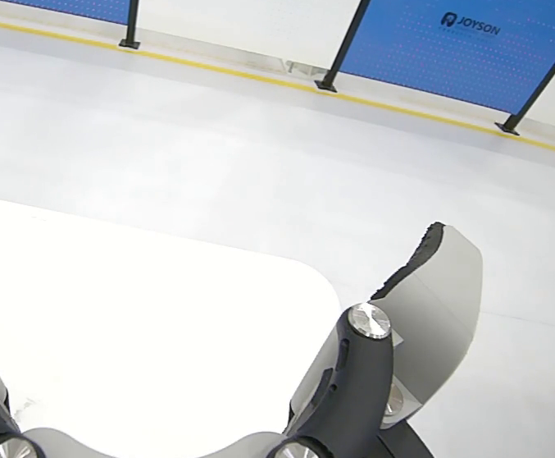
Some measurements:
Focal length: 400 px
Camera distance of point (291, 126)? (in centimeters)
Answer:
224.9 cm
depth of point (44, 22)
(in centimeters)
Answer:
221.1 cm
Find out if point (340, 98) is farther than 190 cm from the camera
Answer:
yes
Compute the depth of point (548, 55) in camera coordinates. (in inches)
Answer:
115.2 in
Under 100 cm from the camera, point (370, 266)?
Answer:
no
